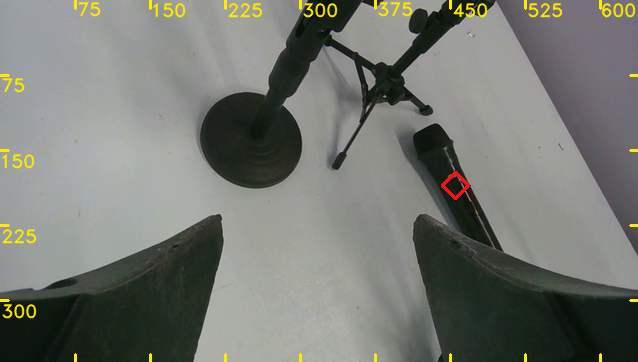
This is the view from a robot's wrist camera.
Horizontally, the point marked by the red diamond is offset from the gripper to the right.
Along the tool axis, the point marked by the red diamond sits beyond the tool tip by 184 mm.
